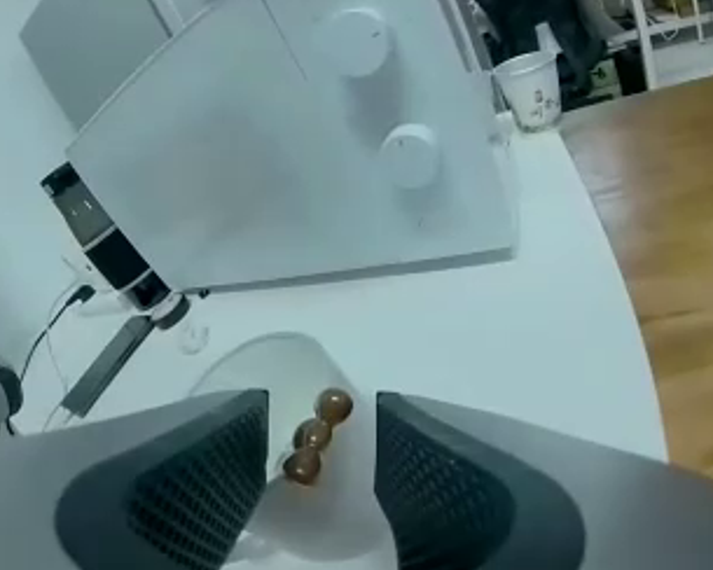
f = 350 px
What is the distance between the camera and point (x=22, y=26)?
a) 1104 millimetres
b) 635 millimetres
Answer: b
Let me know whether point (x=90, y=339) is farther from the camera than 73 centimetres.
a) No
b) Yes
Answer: a
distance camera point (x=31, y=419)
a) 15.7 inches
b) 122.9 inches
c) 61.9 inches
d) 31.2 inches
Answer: a
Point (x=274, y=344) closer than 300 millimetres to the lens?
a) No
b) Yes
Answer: b
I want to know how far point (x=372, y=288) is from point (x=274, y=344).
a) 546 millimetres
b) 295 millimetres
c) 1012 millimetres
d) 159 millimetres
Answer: d
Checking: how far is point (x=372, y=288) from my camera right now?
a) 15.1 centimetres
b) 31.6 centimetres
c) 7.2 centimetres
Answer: b
